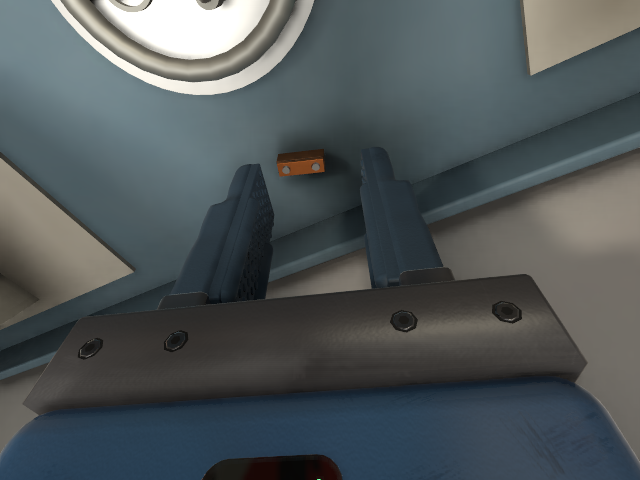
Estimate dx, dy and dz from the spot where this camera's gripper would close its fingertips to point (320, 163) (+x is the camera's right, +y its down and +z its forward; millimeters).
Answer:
(3, -13, 17)

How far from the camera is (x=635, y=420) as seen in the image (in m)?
0.089

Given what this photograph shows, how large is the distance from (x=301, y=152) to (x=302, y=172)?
11mm

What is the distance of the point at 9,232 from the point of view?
0.208 m

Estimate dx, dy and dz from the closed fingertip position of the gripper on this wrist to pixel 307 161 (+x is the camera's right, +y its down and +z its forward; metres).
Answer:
(-0.004, -0.014, 0.017)

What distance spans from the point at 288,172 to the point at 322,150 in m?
0.021

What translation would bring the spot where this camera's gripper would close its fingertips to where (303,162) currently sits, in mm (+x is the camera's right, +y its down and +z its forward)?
(-6, -14, 17)

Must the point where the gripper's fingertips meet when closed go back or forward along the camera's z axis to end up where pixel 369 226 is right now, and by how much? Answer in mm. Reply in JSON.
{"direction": "back", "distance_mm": 50}

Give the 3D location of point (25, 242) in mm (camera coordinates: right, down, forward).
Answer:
(-184, 2, 213)

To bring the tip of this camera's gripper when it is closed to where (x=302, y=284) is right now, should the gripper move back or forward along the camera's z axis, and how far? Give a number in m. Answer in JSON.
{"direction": "forward", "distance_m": 0.040}

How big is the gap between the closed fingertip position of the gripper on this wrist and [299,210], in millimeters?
50

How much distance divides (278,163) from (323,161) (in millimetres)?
22

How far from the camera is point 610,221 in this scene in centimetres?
13.3

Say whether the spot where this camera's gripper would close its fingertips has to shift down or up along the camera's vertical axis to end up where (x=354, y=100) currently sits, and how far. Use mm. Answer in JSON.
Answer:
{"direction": "up", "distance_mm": 41}

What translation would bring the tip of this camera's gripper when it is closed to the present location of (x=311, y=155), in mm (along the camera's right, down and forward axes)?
(-2, -18, 19)

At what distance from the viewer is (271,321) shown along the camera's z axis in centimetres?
6.6

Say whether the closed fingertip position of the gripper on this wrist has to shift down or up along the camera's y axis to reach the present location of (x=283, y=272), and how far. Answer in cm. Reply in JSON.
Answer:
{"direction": "down", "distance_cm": 4.3}

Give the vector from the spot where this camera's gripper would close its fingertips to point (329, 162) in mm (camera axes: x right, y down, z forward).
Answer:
(7, -16, 29)

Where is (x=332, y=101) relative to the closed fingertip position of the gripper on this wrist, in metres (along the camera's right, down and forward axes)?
(0.008, -0.041, 0.009)

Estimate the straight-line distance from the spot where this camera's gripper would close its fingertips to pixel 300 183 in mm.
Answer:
39
